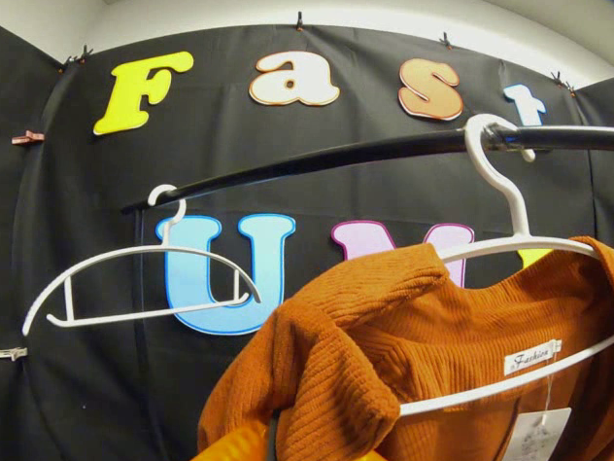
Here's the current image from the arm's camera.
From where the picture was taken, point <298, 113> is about 0.75 m away.
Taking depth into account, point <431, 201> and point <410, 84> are 0.41 m apart.
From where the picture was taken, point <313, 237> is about 0.68 m away.
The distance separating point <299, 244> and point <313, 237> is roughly 0.03 m.
